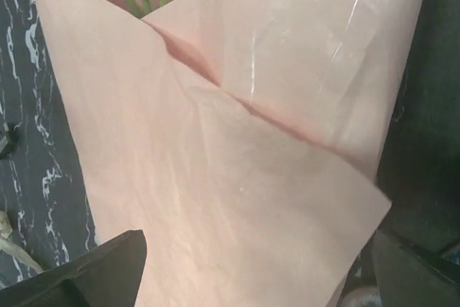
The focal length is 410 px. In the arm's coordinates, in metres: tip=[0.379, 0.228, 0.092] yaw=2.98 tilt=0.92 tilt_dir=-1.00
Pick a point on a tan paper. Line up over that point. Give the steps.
Tan paper: pixel (228, 94)
Where the gripper would land: (310, 214)
Offset right in the image ~ -0.046 m
Offset up in the image ~ 0.049 m
Image right, in the arm's axes = (cos(yaw), sin(yaw)) = (cos(2.98), sin(2.98)) = (-0.987, 0.161)
Image up, in the arm's axes = (-sin(yaw), cos(yaw)) = (-0.161, -0.987)
Move = offset right * image right + offset up * image up = -0.046 * (-0.987, 0.161) + 0.049 * (-0.161, -0.987) = (0.038, -0.056) m
Goal = tip + move = (0.379, 0.228) + (0.038, -0.056) = (0.417, 0.172) m
Length of the move = sqrt(0.038**2 + (-0.056)**2) = 0.068 m
Already lined up (within 0.02 m)? 0.068 >= 0.02, so no
